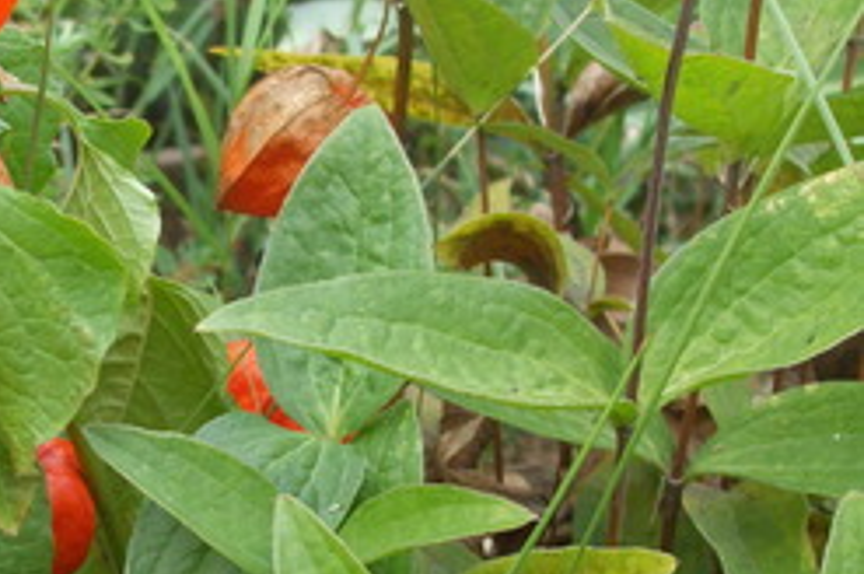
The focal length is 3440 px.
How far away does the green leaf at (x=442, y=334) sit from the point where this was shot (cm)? Around 72 cm.
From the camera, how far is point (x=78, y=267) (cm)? Around 71 cm.
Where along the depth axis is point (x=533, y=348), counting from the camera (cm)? Around 72 cm.
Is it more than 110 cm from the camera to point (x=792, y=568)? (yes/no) No.
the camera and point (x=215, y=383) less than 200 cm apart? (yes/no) Yes.
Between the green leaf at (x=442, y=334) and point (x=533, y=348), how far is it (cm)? Around 2 cm.
